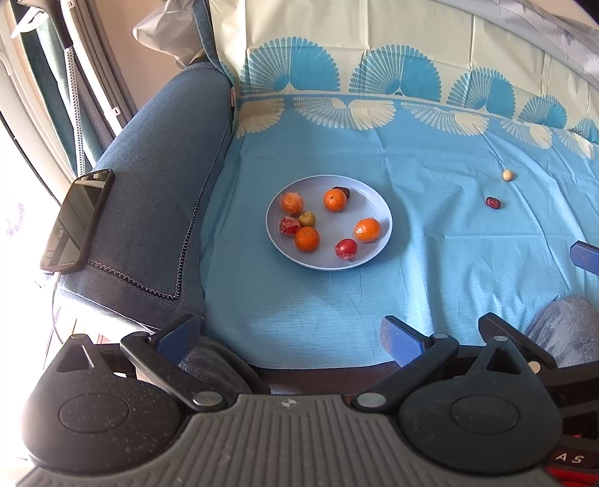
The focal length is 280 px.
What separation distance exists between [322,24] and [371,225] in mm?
548

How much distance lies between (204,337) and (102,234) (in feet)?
0.604

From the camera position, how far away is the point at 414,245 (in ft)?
1.326

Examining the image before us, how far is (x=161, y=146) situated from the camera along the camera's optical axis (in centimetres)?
39.1

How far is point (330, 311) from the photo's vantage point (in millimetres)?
365

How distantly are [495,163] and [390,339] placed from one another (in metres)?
0.633

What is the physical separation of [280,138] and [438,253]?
0.428m

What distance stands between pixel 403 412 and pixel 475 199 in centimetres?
54.1

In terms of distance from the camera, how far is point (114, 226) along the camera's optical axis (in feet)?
0.952

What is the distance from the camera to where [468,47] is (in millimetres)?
510

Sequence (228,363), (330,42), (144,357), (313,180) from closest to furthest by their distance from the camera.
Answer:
1. (144,357)
2. (228,363)
3. (313,180)
4. (330,42)

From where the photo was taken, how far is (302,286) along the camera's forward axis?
0.388m

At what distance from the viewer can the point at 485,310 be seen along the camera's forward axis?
330 mm

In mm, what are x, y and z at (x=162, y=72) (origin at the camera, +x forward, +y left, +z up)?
(794, 476, 655)

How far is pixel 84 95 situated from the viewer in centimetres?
59.5

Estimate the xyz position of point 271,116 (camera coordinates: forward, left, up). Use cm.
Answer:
(67.1, 5.2, 35.0)

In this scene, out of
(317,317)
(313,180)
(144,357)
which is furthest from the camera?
(313,180)

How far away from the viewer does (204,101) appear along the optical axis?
521 millimetres

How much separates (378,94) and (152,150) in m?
0.602

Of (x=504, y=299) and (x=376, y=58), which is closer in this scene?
(x=504, y=299)

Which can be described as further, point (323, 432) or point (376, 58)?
point (376, 58)

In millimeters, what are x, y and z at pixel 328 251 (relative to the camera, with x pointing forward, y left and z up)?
(413, -55, -2)

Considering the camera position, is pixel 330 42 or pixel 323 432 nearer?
pixel 323 432
